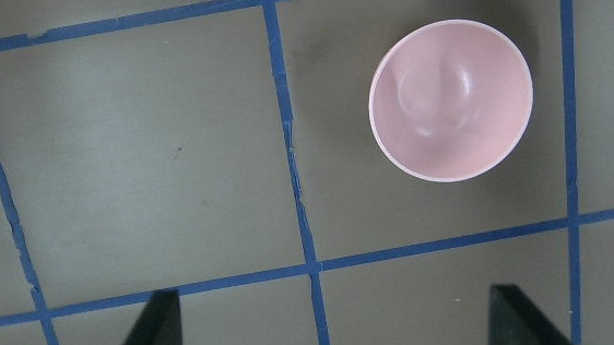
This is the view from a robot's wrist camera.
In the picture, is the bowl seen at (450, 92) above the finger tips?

Yes.

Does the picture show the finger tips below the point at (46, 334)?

No.

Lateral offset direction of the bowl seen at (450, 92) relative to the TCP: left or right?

Right, I think.

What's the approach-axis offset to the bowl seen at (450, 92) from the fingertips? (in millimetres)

Roughly 260 mm.

